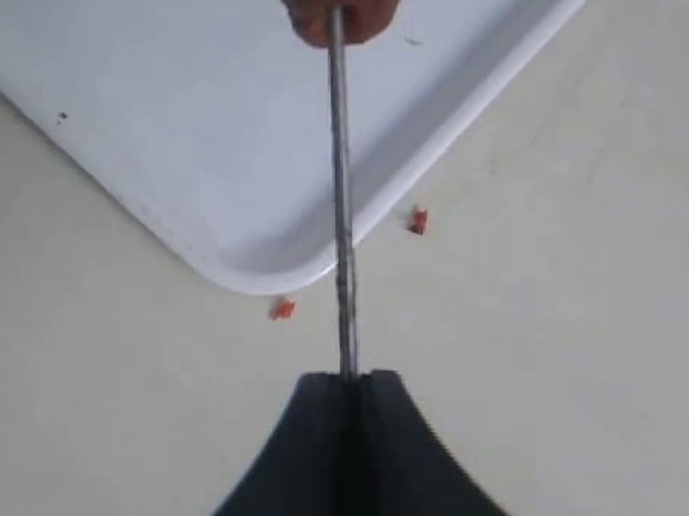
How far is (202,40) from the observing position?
25.0 centimetres

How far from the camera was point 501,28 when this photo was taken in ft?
0.829

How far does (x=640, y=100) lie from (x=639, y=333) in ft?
0.254

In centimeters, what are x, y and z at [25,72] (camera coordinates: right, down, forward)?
(-10.4, -6.1, 24.5)

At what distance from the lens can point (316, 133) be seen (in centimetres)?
24.4

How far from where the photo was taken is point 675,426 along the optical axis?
227 mm

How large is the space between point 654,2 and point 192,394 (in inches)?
7.93

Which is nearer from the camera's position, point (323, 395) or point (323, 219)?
point (323, 395)

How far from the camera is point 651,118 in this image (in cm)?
24.9

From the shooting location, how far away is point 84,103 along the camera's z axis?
0.244 metres

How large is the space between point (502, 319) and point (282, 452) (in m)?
0.151

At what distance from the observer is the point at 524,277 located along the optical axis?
23.6 cm

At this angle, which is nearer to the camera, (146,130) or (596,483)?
(596,483)

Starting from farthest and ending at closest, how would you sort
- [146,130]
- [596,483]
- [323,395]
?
[146,130]
[596,483]
[323,395]

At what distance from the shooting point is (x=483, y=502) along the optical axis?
81 millimetres

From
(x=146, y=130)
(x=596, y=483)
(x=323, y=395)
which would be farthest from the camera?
(x=146, y=130)

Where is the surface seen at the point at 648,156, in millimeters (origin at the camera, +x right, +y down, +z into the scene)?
(98, -33, 246)

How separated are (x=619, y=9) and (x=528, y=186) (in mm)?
73

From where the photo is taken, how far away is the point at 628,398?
0.749 feet

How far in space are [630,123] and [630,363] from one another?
7.8 cm

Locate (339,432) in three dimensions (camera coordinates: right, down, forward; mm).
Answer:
(-1, 22, 99)

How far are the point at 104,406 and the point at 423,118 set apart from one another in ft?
0.433
